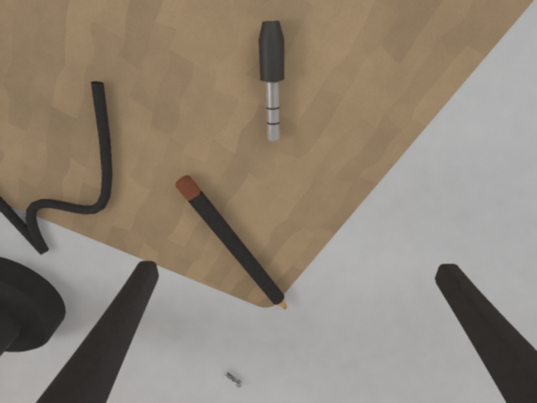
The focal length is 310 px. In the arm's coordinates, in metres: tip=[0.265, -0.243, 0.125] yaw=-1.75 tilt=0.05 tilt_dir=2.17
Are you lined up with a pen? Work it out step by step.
Pen: pixel (230, 239)
Where the gripper would land: (292, 184)
Error right in the picture ~ -0.037 m
Error up in the picture ~ -0.035 m
Picture right, in the arm's axes = (cos(yaw), sin(yaw)) = (cos(-1.75), sin(-1.75)) = (-0.178, -0.984)
Picture up, in the arm's axes = (-sin(yaw), cos(yaw)) = (0.984, -0.178)
Move = error right * picture right + error up * picture up = -0.037 * (-0.178, -0.984) + (-0.035) * (0.984, -0.178) = (-0.028, 0.043) m
New position = tip + move = (0.265, -0.243) + (-0.028, 0.043) = (0.237, -0.200) m
Distance to move = sqrt((-0.028)**2 + 0.043**2) = 0.051 m
Lined up (within 0.02 m)? 0.051 >= 0.02, so no
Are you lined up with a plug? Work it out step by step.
Plug: pixel (272, 71)
Where the gripper would land: (292, 184)
Error right in the picture ~ -0.012 m
Error up in the picture ~ 0.063 m
Picture right, in the arm's axes = (cos(yaw), sin(yaw)) = (cos(-1.75), sin(-1.75)) = (-0.178, -0.984)
Picture up, in the arm's axes = (-sin(yaw), cos(yaw)) = (0.984, -0.178)
Move = error right * picture right + error up * picture up = -0.012 * (-0.178, -0.984) + 0.063 * (0.984, -0.178) = (0.064, 0.001) m
New position = tip + move = (0.265, -0.243) + (0.064, 0.001) = (0.329, -0.242) m
Distance to move = sqrt(0.064**2 + 0.001**2) = 0.064 m
Lined up (within 0.02 m)? 0.064 >= 0.02, so no
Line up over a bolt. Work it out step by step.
Bolt: pixel (233, 379)
Where the gripper would land: (292, 184)
Error right in the picture ~ -0.046 m
Error up in the picture ~ -0.205 m
Picture right, in the arm's axes = (cos(yaw), sin(yaw)) = (cos(-1.75), sin(-1.75)) = (-0.178, -0.984)
Picture up, in the arm's axes = (-sin(yaw), cos(yaw)) = (0.984, -0.178)
Move = error right * picture right + error up * picture up = -0.046 * (-0.178, -0.984) + (-0.205) * (0.984, -0.178) = (-0.194, 0.082) m
New position = tip + move = (0.265, -0.243) + (-0.194, 0.082) = (0.071, -0.161) m
Distance to move = sqrt((-0.194)**2 + 0.082**2) = 0.211 m
Lined up before the move (within 0.02 m)? 0.211 >= 0.02, so no
